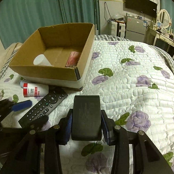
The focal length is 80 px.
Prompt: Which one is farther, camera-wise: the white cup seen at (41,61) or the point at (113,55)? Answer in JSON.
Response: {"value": "point at (113,55)"}

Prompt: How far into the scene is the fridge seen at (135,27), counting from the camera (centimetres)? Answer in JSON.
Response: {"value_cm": 100.5}

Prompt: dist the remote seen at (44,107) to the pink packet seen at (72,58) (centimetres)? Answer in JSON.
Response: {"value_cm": 17.1}

